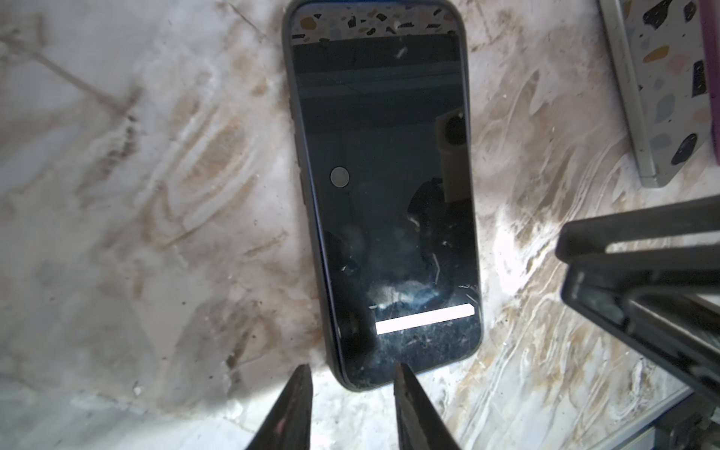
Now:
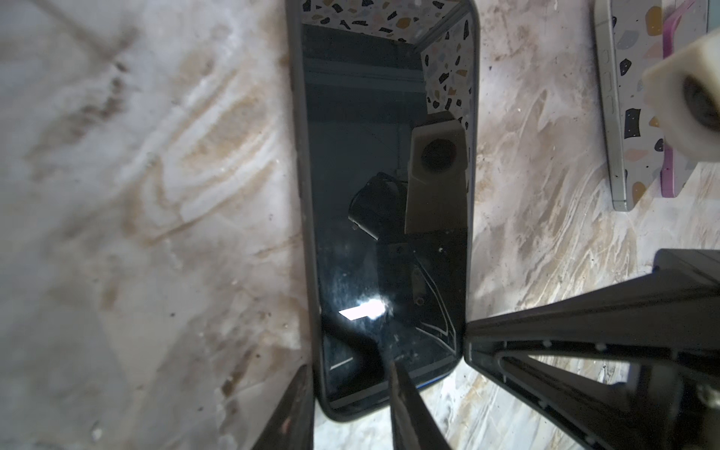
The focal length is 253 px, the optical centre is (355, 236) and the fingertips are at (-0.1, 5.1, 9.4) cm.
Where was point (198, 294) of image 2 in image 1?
[202, 287]
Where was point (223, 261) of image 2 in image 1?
[220, 260]
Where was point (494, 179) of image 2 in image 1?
[479, 169]
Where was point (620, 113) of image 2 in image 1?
[637, 81]
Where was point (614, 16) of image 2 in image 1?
out of view
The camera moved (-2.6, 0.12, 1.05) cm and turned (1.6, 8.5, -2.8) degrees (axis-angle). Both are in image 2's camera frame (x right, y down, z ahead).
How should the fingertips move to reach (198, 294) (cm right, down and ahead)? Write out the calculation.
Match in image 1: (202, 287)
Lens distortion: small
With the camera's turn undone = (202, 287) rotated by (-1.6, -8.5, 2.8) degrees = (141, 291)
Disparity in x = 141 - 198 = -57 px
Pixels from centre = 141 - 355 = -214 px
Depth = (focal length · move right - pixels from centre · move ahead) / disparity = (253 · (-2.6) - (-214) · 1.05) / (-57) = (-657.8 - (-224.7)) / (-57) = -433.1 / (-57) = 7.6 cm
Right of the camera = (x - centre x) · depth / focal length = (198 - 355) · 7.6 / 253 = -4.7 cm
Down from the camera = (y - centre y) · depth / focal length = (294 - 236) · 7.6 / 253 = 1.7 cm
Offset = (right, down, depth) - fingertips = (-4.7, 1.7, 7.6) - (-0.1, 5.1, 9.4) = (-4.6, -3.4, -1.8) cm
Is that point where the fingertips would close? no
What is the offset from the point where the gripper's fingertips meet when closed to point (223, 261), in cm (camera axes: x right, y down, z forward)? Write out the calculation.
Match in image 1: (220, 260)
Lens distortion: small
With the camera's turn undone = (220, 260) rotated by (-1.6, -8.5, 2.8) degrees = (165, 262)
Disparity in x = 165 - 223 = -58 px
Pixels from centre = 165 - 355 = -190 px
Depth = (focal length · move right - pixels from centre · move ahead) / disparity = (253 · (-2.6) - (-190) · 1.05) / (-58) = (-657.8 - (-199.5)) / (-58) = -458.3 / (-58) = 7.9 cm
Right of the camera = (x - centre x) · depth / focal length = (223 - 355) · 7.9 / 253 = -4.1 cm
Down from the camera = (y - centre y) · depth / focal length = (261 - 236) · 7.9 / 253 = 0.8 cm
Offset = (right, down, depth) - fingertips = (-4.1, 0.8, 7.9) - (-0.1, 5.1, 9.4) = (-4.0, -4.3, -1.5) cm
Is that point where the fingertips would close? no
